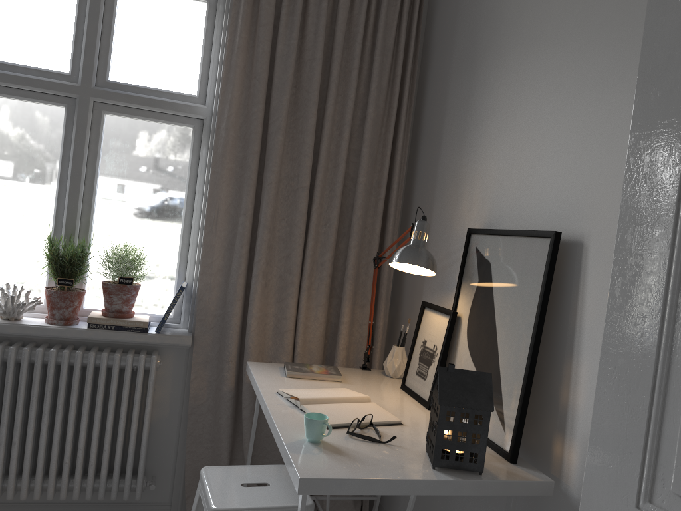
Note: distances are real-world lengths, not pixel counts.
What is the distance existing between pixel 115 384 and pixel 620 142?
1994 mm

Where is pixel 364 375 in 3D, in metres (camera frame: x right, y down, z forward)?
(0.09, 0.48, 2.33)

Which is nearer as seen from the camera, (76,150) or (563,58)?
(563,58)

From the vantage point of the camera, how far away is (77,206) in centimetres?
247

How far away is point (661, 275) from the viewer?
3.50 feet

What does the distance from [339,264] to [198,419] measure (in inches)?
35.3

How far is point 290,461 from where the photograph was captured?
1383 mm

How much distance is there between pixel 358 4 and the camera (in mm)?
2567

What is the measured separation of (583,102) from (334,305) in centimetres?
141

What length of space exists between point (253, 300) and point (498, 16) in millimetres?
1418

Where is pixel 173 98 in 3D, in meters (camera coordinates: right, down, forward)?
(-0.73, -0.67, 2.57)

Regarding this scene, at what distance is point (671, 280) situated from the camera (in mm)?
1048

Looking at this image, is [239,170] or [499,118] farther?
[239,170]

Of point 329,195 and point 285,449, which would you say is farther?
point 329,195

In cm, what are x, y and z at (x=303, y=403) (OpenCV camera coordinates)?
(-11, 45, 179)

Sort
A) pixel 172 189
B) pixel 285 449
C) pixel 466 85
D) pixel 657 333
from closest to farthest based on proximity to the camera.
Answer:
1. pixel 657 333
2. pixel 285 449
3. pixel 466 85
4. pixel 172 189

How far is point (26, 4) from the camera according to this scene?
242 cm

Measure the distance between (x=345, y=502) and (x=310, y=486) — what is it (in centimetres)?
134

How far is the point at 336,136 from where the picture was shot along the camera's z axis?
8.46ft

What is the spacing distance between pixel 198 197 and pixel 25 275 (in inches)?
30.9

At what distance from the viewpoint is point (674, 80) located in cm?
108

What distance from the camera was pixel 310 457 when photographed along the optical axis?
140 centimetres

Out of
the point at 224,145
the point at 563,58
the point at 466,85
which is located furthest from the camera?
the point at 224,145
